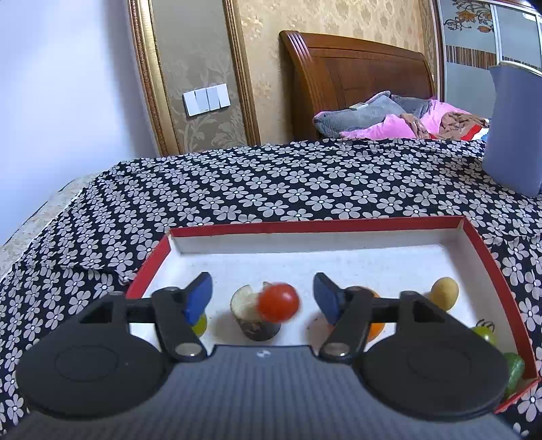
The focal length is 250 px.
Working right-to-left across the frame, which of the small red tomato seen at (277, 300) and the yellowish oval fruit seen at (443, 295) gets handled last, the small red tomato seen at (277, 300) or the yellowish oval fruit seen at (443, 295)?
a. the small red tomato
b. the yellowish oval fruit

a

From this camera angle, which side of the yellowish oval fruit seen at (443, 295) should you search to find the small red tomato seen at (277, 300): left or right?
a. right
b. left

b

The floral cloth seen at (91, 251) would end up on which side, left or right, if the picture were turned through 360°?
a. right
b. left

b

